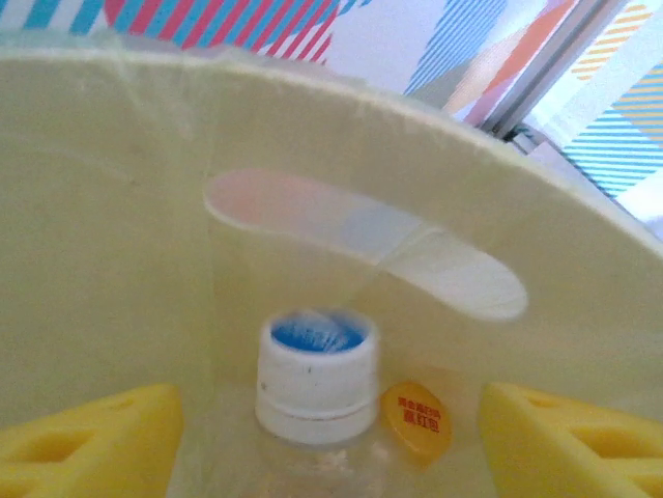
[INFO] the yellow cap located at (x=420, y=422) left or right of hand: Right
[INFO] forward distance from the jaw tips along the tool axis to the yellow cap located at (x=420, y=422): 4.0 cm
